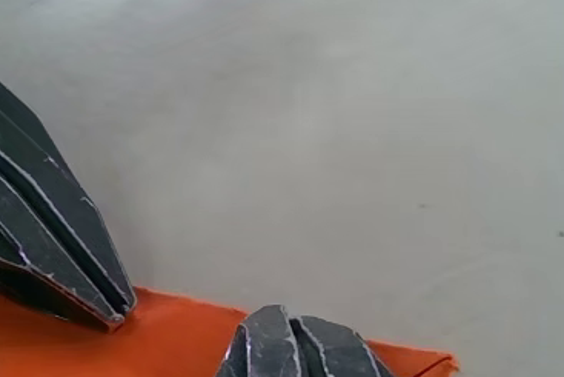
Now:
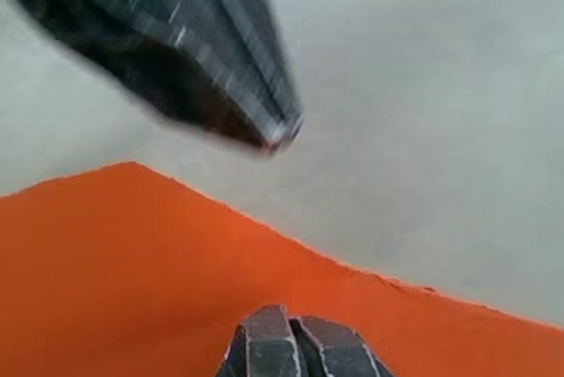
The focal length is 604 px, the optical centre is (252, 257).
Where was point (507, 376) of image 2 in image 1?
out of view
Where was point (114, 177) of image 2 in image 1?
out of view
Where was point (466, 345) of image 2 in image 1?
hidden
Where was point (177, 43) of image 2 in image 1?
moved
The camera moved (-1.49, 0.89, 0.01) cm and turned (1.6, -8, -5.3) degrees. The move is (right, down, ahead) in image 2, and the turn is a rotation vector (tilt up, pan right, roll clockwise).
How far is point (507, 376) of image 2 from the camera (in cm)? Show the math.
Same point in image 1: out of view, so can't triangulate
Estimated depth ≈ 9.7 cm
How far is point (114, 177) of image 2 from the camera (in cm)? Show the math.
Same point in image 1: out of view, so can't triangulate
Estimated depth ≈ 13.8 cm
